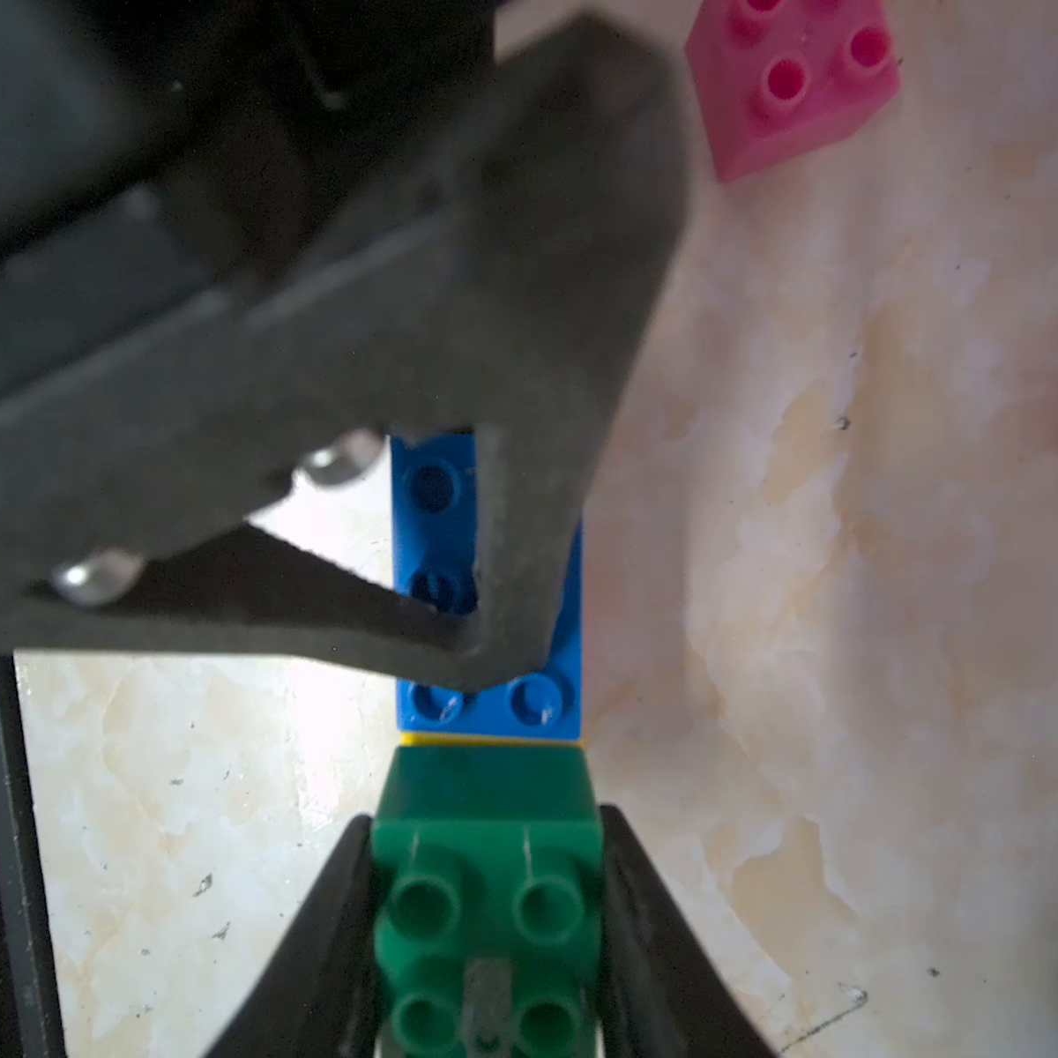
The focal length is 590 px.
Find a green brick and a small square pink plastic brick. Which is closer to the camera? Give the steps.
Green brick: pixel (488, 828), depth: about 7.8 cm
Small square pink plastic brick: pixel (794, 63), depth: about 11.7 cm
Comparison: 7.8 < 11.7
Closer: green brick
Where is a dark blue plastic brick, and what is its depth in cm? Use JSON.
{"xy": [530, 707], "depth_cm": 9.9}
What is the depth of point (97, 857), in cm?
17.4
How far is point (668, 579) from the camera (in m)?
0.153
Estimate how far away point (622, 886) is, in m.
0.077
